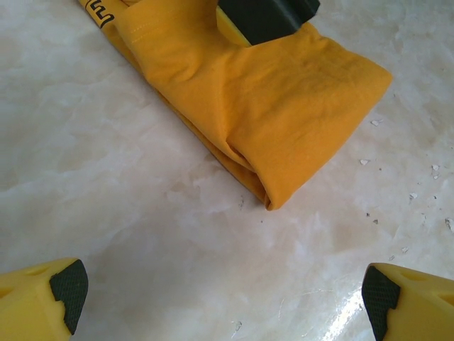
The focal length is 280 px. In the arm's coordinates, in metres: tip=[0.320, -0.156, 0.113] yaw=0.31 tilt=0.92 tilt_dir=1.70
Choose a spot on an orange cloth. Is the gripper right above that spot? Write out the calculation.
Orange cloth: pixel (273, 106)
Spot straight below the gripper: (188, 289)
Offset right in the image ≈ 0.053 m
Offset up in the image ≈ 0.130 m
Image right, in the arm's axes = (cos(yaw), sin(yaw)) = (cos(0.31), sin(0.31)) = (0.952, 0.305)
Image up, in the arm's axes = (-sin(yaw), cos(yaw)) = (-0.305, 0.952)
Move = offset right × image right + offset up × image up = 0.053 × (0.952, 0.305) + 0.130 × (-0.305, 0.952) = (0.011, 0.140) m
New position = tip + move = (0.320, -0.156) + (0.011, 0.140) = (0.331, -0.016) m
Length of the move = √(0.011² + 0.140²) = 0.140 m
Lined up (within 0.02 m)? 0.140 ≥ 0.02, so no
